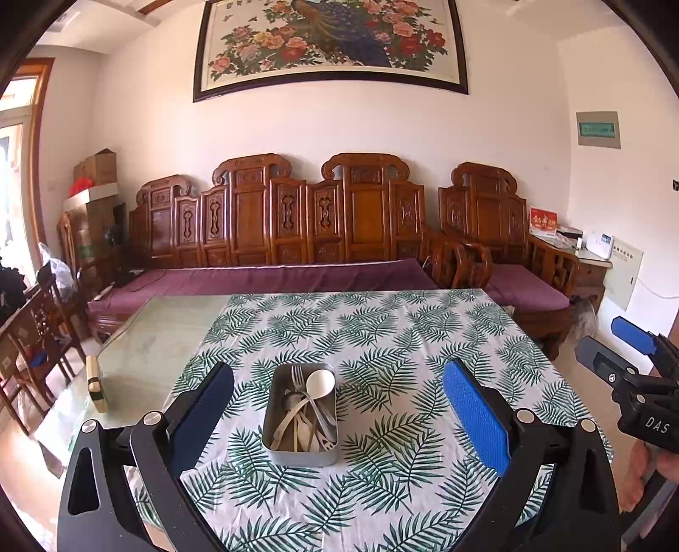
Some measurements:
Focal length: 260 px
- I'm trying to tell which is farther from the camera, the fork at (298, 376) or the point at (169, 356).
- The point at (169, 356).
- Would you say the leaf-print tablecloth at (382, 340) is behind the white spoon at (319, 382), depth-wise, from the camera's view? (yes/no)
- Yes.
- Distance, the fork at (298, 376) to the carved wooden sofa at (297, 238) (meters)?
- Best guess: 1.124m.
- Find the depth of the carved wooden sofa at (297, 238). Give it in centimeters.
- Around 151.1cm.
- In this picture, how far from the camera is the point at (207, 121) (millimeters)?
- Roughly 1295mm from the viewpoint.
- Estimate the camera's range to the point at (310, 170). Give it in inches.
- Around 57.4in.
